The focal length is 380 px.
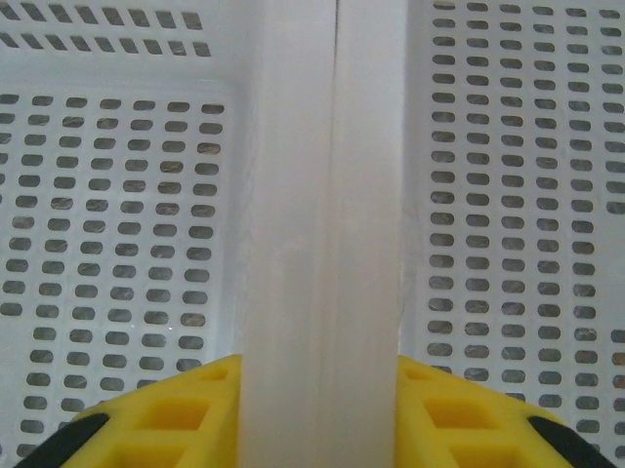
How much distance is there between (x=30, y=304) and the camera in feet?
0.530

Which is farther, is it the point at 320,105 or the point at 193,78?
the point at 193,78

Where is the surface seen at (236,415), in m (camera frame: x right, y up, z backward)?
(-0.014, -0.034, -0.069)

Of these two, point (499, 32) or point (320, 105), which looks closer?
point (320, 105)

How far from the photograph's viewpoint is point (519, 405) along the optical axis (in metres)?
0.067

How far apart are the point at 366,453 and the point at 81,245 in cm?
15.3

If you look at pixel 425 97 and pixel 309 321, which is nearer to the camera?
pixel 309 321

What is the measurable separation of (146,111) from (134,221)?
0.050 metres

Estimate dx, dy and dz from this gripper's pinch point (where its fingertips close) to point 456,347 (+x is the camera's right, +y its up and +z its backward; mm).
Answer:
(59, -14, -68)

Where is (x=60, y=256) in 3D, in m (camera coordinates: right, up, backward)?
(-0.111, -0.011, -0.164)

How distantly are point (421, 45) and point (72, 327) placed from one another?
0.652 ft

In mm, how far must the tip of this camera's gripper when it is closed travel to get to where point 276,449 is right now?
30

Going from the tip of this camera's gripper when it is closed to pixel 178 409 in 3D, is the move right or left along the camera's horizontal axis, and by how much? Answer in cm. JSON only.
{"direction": "left", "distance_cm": 2.6}

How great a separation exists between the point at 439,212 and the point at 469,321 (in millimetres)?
48

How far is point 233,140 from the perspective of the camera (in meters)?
0.170

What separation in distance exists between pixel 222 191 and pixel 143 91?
0.059 meters

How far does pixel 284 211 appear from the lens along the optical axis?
0.228ft

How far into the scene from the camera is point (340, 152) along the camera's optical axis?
6.9 centimetres

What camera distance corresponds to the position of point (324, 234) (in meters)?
0.068

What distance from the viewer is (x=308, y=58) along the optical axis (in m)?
0.073

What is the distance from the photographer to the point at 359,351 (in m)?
0.065

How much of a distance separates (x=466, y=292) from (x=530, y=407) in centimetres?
10.0

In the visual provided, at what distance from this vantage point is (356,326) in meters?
0.065

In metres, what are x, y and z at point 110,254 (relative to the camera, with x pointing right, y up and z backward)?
(-0.089, -0.010, -0.165)

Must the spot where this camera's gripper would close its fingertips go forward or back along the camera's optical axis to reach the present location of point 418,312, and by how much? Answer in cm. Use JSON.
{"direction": "forward", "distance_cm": 7.0}
